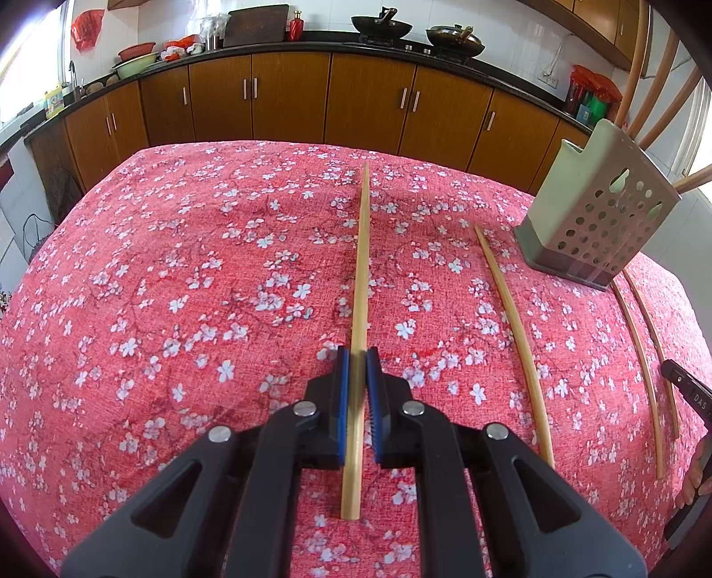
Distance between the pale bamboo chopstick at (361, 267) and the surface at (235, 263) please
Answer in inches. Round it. Approx. 3 inches.
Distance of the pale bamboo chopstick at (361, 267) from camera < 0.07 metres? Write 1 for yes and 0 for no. 0
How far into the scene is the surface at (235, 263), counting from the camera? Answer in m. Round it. Approx. 0.16 metres.
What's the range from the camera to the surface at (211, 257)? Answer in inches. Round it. Approx. 6 inches.
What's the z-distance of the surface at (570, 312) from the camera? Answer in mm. Approx. 171 millimetres.
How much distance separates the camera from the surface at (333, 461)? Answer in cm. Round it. Approx. 7 centimetres.
